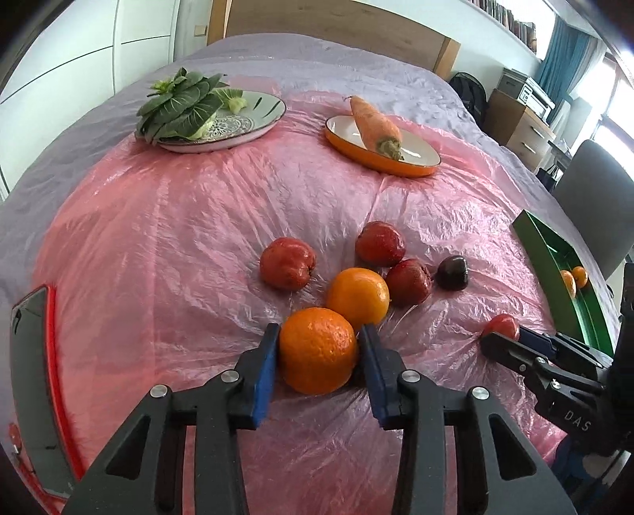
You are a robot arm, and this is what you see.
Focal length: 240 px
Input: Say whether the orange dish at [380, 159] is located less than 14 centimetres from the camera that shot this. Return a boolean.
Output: False
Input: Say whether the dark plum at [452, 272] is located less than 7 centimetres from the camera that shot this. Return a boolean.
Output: False
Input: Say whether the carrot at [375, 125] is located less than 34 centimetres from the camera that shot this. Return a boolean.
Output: True
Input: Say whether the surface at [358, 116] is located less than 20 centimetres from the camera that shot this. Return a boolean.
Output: False
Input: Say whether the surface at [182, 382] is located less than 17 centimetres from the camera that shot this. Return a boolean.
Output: True
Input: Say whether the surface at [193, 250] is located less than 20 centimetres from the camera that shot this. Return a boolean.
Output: True
